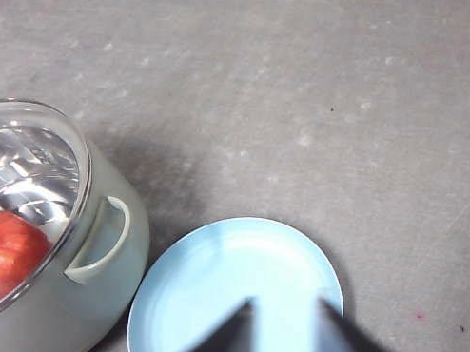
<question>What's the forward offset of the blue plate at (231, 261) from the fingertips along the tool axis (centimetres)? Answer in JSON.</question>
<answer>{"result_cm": 28.4}</answer>
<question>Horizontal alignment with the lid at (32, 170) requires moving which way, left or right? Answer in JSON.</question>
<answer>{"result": "left"}</answer>
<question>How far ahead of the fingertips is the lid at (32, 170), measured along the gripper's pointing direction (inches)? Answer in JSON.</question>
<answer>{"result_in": 12.8}</answer>
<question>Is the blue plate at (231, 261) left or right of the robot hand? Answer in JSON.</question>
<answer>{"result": "left"}</answer>
